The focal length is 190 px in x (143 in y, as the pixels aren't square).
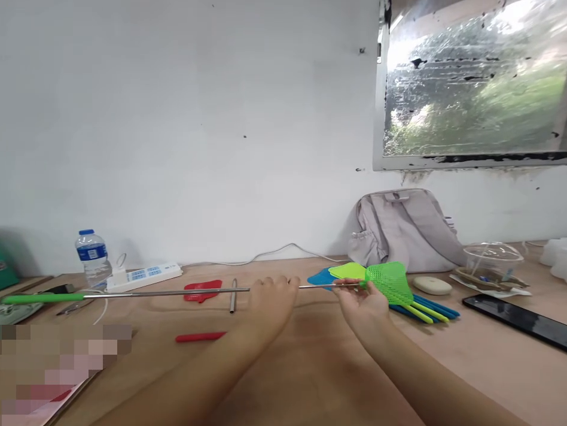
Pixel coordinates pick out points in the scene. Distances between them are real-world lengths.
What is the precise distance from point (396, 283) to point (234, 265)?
52.3 centimetres

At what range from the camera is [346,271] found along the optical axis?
60.9 cm

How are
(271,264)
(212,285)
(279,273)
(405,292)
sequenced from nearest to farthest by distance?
(405,292), (212,285), (279,273), (271,264)

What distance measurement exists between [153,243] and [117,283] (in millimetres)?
198

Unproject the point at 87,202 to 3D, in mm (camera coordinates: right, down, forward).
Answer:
(-697, -47, 627)

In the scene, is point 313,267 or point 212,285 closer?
point 212,285

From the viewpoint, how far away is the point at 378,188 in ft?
2.536

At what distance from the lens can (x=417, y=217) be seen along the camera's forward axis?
679 mm

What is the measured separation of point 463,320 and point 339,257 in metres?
0.378

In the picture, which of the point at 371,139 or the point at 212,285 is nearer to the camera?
the point at 212,285

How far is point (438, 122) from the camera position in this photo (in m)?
7.900

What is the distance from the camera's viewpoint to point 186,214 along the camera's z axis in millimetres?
645

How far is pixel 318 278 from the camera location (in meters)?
0.581

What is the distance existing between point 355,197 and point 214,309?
657 millimetres

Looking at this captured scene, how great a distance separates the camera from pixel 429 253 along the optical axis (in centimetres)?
64.3

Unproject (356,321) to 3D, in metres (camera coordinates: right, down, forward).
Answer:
(0.100, 0.201, 0.272)

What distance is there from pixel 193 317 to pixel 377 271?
423mm

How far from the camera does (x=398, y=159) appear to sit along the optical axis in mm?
821

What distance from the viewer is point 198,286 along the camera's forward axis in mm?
550

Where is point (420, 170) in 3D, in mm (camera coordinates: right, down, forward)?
(534, -217, 799)

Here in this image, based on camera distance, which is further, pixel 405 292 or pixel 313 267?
pixel 313 267

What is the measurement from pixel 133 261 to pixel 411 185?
116.1 centimetres

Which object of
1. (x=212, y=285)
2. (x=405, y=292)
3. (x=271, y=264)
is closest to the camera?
(x=405, y=292)
